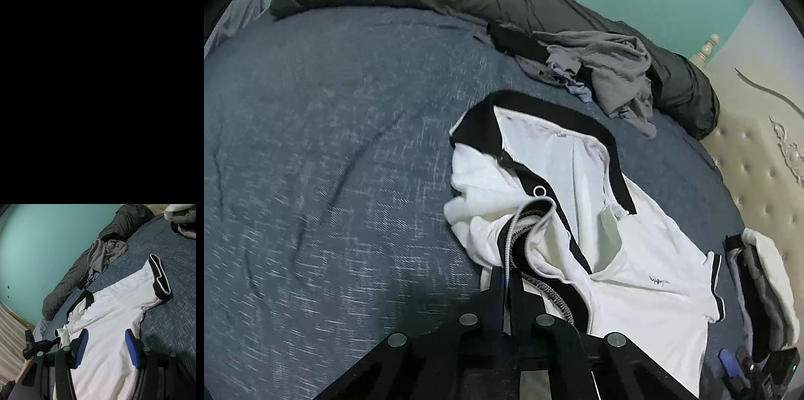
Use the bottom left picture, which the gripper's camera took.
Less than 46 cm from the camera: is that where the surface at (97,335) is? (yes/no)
yes
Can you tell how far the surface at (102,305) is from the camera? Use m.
0.296 m, roughly.
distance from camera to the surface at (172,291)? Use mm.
Roughly 130 mm from the viewpoint.
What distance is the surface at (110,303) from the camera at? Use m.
Roughly 0.268 m.
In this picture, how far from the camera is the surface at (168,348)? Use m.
About 0.088 m.
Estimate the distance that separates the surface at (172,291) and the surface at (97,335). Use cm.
Somewhere around 20.2 cm.
